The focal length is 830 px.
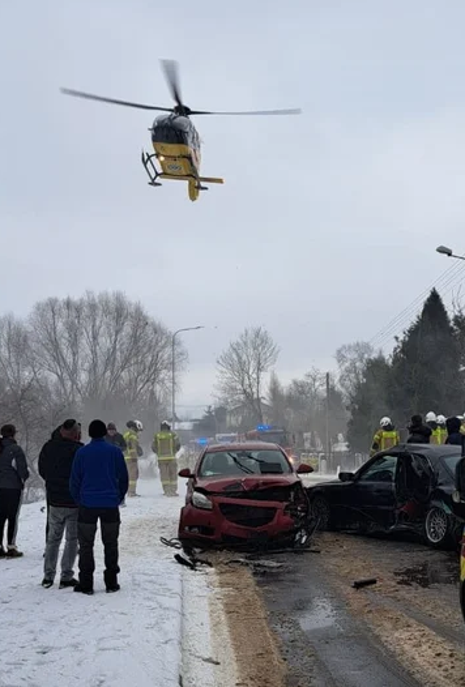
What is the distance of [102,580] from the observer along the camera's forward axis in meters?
9.32

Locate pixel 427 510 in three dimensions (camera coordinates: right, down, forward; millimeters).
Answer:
(2692, 2297, 11285)

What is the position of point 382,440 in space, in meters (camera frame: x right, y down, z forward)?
(3.32, 2.16, 18.23)

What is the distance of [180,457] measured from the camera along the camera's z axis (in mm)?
45688

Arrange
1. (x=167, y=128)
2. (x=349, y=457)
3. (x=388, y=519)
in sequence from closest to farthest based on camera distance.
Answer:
(x=388, y=519) < (x=167, y=128) < (x=349, y=457)

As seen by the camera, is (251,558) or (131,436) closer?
(251,558)

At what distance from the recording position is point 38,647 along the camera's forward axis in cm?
628

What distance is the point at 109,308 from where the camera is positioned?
250 ft

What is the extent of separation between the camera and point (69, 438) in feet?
31.2

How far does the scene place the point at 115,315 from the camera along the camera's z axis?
7596cm

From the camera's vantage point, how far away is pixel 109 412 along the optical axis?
6960 cm

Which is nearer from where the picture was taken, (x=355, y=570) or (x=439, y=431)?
(x=355, y=570)

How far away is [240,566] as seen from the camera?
34.4ft

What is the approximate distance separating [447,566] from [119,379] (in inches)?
2584

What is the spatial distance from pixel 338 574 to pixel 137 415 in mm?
65719

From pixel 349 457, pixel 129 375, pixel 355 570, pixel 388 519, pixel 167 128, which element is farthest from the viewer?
pixel 129 375

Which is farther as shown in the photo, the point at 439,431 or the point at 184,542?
the point at 439,431

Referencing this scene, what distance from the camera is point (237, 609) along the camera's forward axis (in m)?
8.02

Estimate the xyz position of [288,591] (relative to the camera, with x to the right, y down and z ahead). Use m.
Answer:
(0.60, 2.69, 8.93)

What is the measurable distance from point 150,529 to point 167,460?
6875 millimetres

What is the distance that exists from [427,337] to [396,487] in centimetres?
3504

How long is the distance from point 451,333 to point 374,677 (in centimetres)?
4179

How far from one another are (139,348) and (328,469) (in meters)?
27.4
